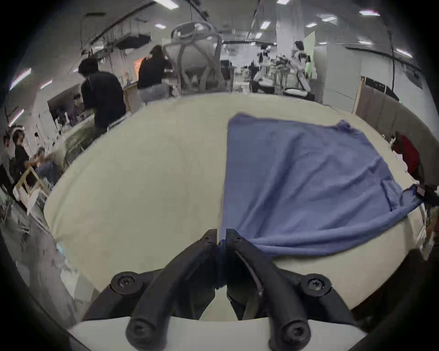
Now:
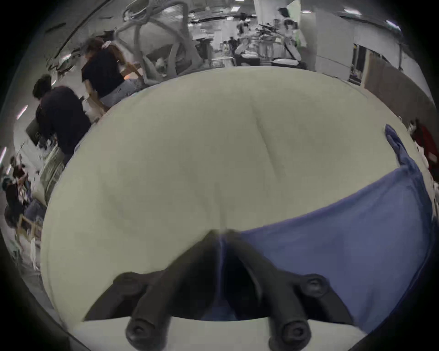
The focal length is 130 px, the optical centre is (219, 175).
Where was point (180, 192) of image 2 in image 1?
[218, 134]
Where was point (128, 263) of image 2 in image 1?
[187, 154]
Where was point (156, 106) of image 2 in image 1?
[196, 107]
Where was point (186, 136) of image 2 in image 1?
[219, 121]
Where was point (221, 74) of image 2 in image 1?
[239, 96]
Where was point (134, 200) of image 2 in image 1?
[193, 136]
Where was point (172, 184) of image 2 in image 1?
[214, 133]
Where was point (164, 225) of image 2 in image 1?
[211, 142]
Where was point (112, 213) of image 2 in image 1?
[177, 141]
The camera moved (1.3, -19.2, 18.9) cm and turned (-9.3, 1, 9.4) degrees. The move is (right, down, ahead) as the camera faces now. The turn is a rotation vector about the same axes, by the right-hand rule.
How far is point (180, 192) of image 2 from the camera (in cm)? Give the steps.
Same point in image 1: (218, 134)
Lens distortion: small
Without the rotation = (218, 134) rotated by (9.3, -1, -9.4) degrees = (207, 110)
Disparity in y = 110 - 192 = -82 px
Pixels from centre = 110 - 175 = -65 px
Depth = (focal length * move down - pixels from centre * move ahead) / disparity = (130 * (-19.2) - (-65) * 18.9) / (-82) = (-2496 - (-1228.5)) / (-82) = -1267.5 / (-82) = 15.5 cm
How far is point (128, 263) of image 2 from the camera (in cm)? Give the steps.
Same point in image 1: (187, 154)
Lens distortion: too large to triangulate
Depth ~ 10.6 cm
